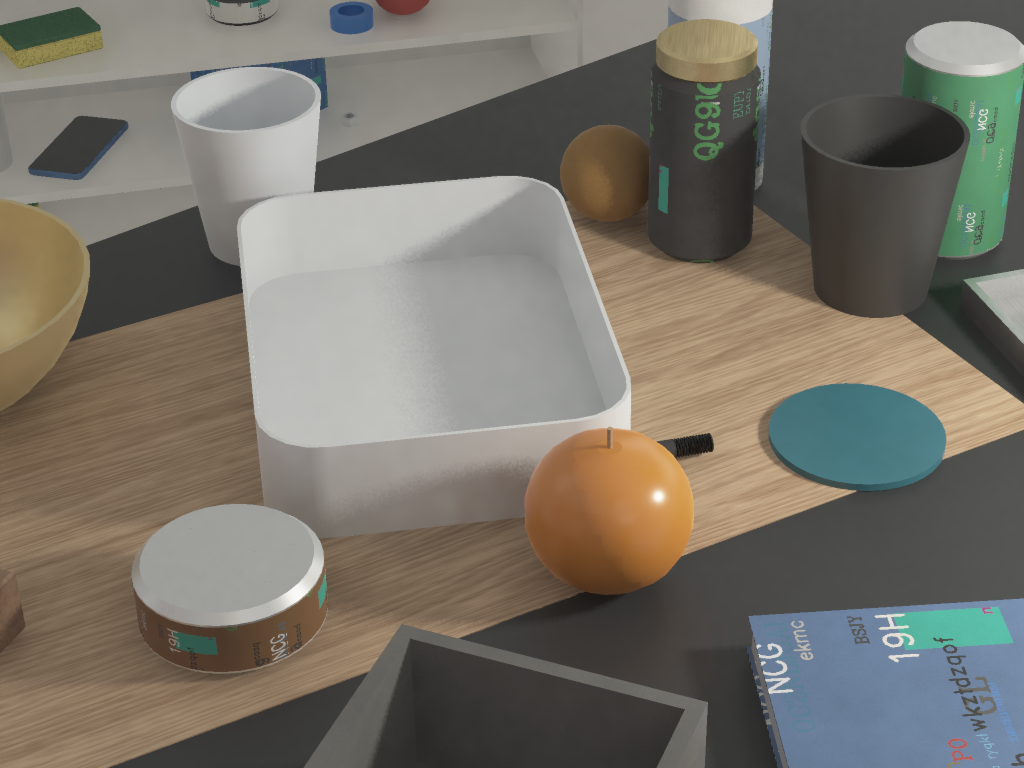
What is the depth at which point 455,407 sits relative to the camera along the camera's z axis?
1071 millimetres

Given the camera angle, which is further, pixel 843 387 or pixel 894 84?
pixel 894 84

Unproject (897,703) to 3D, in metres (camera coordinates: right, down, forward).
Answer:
(0.159, 0.132, 0.859)

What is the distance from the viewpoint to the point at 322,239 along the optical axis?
1.177m

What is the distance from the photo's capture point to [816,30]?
4.789 feet

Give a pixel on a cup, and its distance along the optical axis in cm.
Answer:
(246, 156), 114.9 cm

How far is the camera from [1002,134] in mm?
1151

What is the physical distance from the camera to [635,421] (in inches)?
41.85

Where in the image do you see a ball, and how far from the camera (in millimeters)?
(606,173), 1198 millimeters

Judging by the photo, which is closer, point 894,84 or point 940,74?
point 940,74

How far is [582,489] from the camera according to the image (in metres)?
0.909

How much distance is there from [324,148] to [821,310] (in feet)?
4.753

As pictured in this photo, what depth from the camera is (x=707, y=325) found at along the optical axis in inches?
44.81

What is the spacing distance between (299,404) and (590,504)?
0.226 meters

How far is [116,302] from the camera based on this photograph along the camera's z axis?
1170 millimetres

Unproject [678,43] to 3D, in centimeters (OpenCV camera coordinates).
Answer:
(9.1, -18.6, 113.8)

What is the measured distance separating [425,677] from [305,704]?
85 millimetres

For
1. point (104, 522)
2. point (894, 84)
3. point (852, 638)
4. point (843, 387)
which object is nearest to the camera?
point (852, 638)

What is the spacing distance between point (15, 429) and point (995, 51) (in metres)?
0.563
